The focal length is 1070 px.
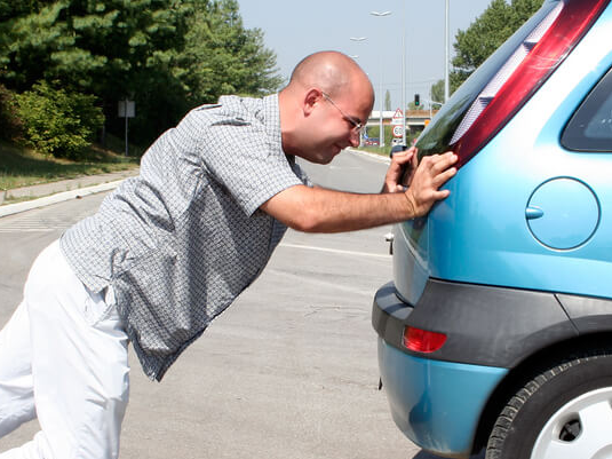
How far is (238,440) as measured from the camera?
480 cm

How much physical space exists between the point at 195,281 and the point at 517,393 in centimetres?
102

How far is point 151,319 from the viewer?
126 inches

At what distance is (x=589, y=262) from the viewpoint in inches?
114

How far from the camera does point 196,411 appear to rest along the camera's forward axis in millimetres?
5291

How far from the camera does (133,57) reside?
1638 inches

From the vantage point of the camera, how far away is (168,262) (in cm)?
319

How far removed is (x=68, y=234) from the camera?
3.28 m

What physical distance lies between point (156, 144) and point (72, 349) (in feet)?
2.20

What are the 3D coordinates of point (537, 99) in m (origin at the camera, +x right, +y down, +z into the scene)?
(0.65, -0.37, 3.03)

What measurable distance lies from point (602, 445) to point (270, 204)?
1.13m

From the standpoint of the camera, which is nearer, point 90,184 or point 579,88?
point 579,88

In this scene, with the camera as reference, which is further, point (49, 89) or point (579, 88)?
point (49, 89)

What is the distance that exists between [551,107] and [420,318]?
71cm

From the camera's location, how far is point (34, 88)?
3774 centimetres

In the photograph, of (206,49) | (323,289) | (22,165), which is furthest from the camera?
(206,49)

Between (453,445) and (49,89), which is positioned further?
(49,89)

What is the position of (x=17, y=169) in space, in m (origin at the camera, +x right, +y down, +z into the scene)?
(-7.85, -1.62, 29.44)

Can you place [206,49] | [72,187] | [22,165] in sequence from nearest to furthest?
[72,187], [22,165], [206,49]

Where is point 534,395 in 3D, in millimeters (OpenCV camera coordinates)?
(630, 456, 2925)

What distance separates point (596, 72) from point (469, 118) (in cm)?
39

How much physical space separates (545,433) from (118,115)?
4423cm

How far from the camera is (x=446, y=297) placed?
10.0 ft
